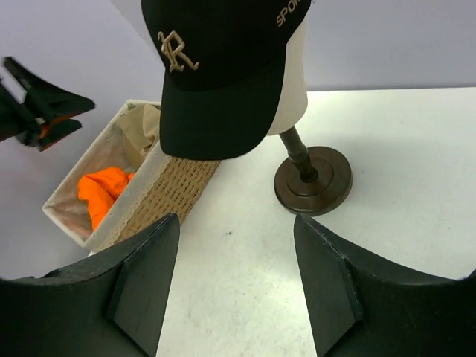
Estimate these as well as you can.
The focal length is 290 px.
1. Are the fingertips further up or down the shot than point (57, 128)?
down
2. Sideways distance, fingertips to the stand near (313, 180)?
right: 14.9 centimeters
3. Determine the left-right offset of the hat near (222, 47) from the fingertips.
left: 1.1 centimeters
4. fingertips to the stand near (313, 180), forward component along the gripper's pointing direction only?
about 27.4 centimeters
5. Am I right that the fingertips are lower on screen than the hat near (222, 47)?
yes
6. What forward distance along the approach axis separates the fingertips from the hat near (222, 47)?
about 18.9 centimeters
